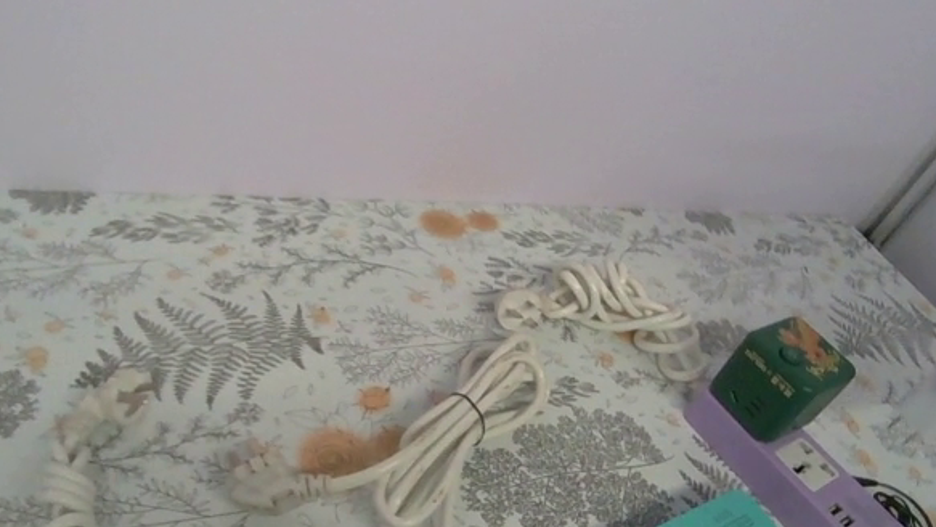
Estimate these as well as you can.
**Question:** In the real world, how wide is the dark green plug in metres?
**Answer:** roughly 0.076 metres

